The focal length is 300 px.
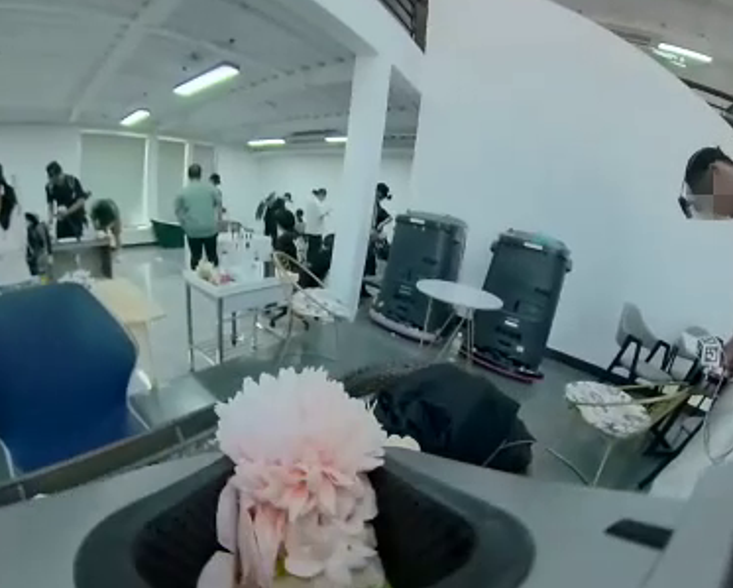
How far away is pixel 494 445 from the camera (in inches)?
25.48

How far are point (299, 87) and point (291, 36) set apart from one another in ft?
2.98

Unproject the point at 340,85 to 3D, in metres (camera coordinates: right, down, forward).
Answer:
(-0.217, -2.675, 3.403)

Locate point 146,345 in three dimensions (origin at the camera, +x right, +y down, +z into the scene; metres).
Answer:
(-1.149, 0.271, 1.274)

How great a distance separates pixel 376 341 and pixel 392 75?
2.51 m

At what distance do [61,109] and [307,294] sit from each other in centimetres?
568.6

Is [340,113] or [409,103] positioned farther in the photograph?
[340,113]

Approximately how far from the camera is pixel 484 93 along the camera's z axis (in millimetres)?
2695

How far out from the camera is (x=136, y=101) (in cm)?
335.8

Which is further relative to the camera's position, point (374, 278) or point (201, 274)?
point (374, 278)

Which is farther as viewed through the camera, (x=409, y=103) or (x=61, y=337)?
(x=409, y=103)

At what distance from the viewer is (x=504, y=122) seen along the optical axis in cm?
268.9

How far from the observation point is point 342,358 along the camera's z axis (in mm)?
2194

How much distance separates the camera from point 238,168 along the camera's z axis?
5.31 meters

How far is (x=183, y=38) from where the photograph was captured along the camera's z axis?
1.93 metres

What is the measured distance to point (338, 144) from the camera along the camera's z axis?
512.6 centimetres

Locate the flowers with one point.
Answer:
[297,445]

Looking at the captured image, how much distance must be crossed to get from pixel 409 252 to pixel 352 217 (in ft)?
1.91
